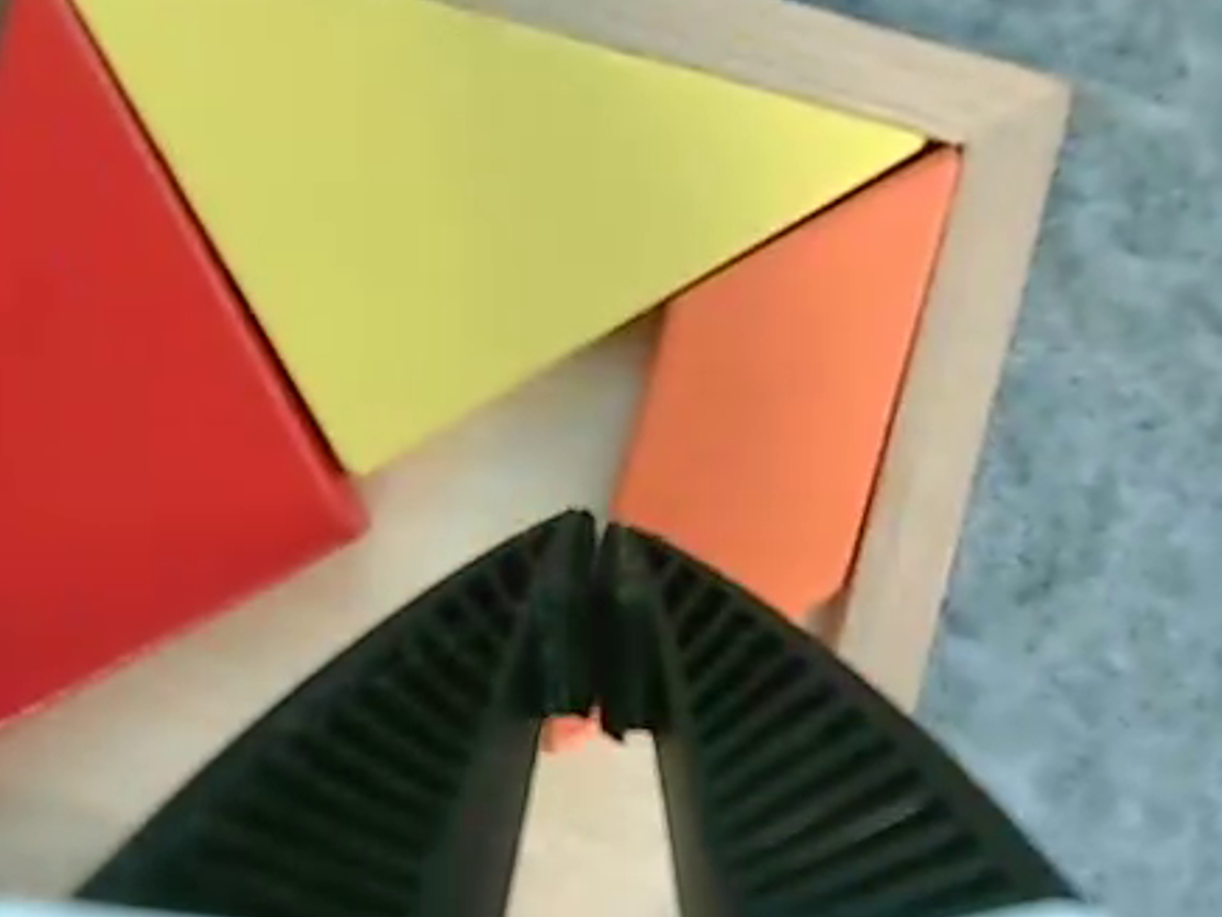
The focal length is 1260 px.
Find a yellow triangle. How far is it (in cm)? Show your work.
Position in the image: (438, 194)
Edges: (352, 470), (476, 15)
Size in the image = √((476 − 352)² + (470 − 15)²) = 472 px
Physical size ≈ 4.8 cm
Distance from the camera = focal length × physical size / size in the image = 1260 × 4.8 / 472 = 12.8 cm
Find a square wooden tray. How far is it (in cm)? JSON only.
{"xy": [21, 817], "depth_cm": 13.2}
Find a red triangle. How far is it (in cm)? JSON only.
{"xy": [96, 466], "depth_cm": 12.6}
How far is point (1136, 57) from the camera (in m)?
0.143
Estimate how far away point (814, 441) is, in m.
0.130
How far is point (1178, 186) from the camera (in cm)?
14.2
